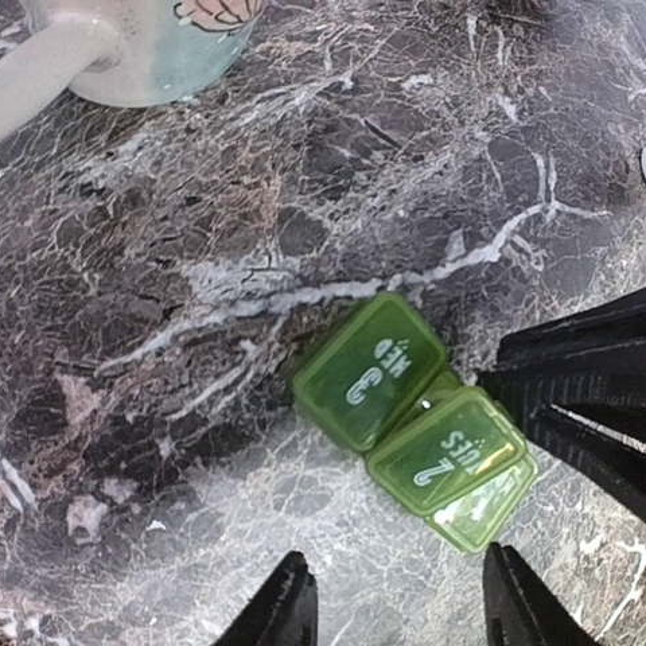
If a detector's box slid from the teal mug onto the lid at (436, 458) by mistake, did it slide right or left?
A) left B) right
B)
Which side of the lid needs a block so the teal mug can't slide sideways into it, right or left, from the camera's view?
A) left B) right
A)
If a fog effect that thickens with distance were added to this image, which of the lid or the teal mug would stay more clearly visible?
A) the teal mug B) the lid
A)
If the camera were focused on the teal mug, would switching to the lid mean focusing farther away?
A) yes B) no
A)
